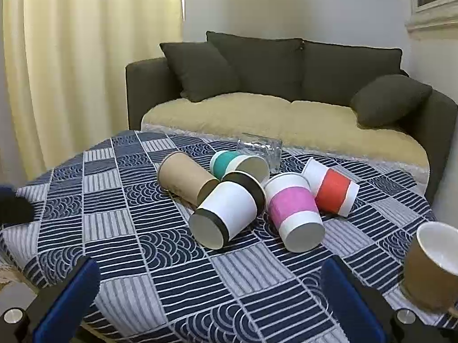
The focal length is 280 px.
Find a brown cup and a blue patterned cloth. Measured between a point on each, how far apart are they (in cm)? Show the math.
Brown cup: pixel (180, 174), depth ≈ 42.0 cm
Blue patterned cloth: pixel (242, 315), depth ≈ 24.4 cm
Difference in the image plane ≈ 16.1 cm
Depth difference = 42.0 - 24.4 = 17.6 cm
Total distance = sqrt(difference in the image plane^2 + depth difference^2) = sqrt(16.1^2 + 17.6^2) = 23.9 cm
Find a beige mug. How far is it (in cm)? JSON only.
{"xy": [433, 281], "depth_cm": 20.2}
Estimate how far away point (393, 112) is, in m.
0.84
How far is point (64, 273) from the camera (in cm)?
29.6
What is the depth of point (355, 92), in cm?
115.9
